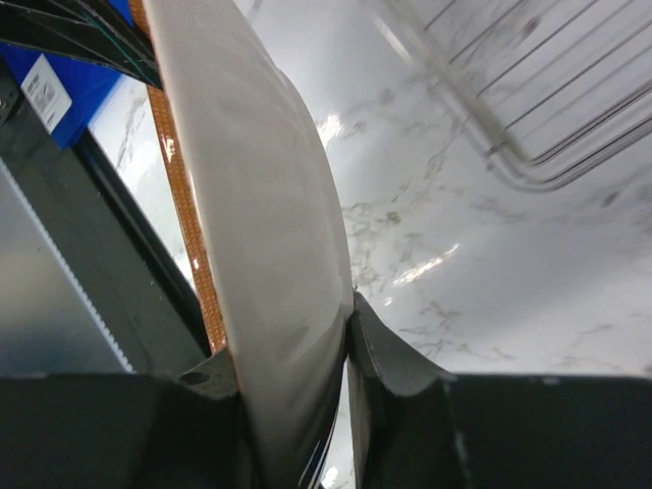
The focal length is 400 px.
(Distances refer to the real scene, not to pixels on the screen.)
### How far would I have to move to get from the spot at pixel (346, 26) to the spot at pixel (389, 241) in a straight line?
18 cm

### Figure out the depth difference between the spot at pixel (116, 204) and the closer spot at pixel (389, 241)
12 cm

### Estimate, in the real 3D scene, the distance from the spot at pixel (331, 114) to the spot at pixel (576, 270).
22 cm

### distance from the spot at pixel (533, 234) to the spot at pixel (116, 204)?
43 cm

### Compute the depth of the spot at pixel (546, 98) in camera coordinates.
27 cm

### Where along the depth axis is the spot at pixel (331, 114), counting from the camera?
34 cm

### The spot at pixel (576, 270) is how far from the camera?
28 cm

### is the spot at pixel (346, 26) closer than 71 cm to the camera
True or false?
true

